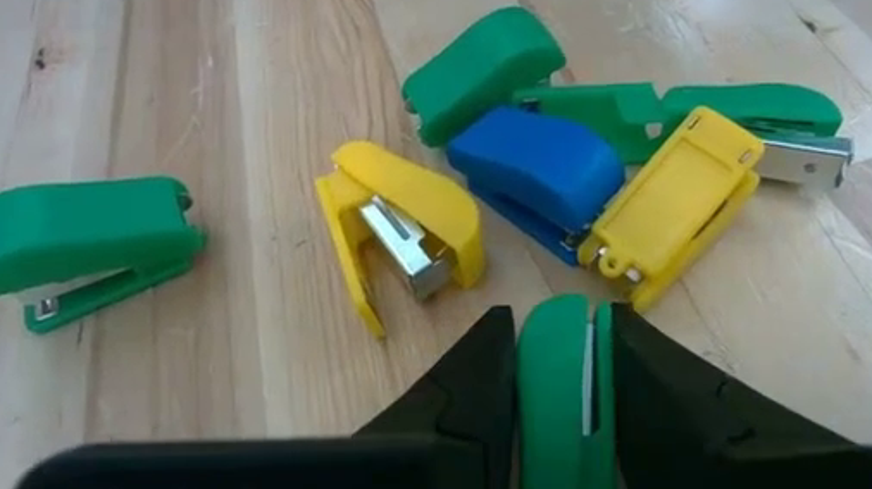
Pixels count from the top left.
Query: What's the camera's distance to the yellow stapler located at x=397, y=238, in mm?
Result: 112 mm
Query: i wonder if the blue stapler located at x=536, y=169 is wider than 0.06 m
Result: No
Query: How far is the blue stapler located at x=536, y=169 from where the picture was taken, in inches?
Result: 4.3 in
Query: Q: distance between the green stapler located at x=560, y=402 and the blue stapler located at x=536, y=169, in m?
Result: 0.046 m
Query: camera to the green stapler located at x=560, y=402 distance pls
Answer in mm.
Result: 87 mm
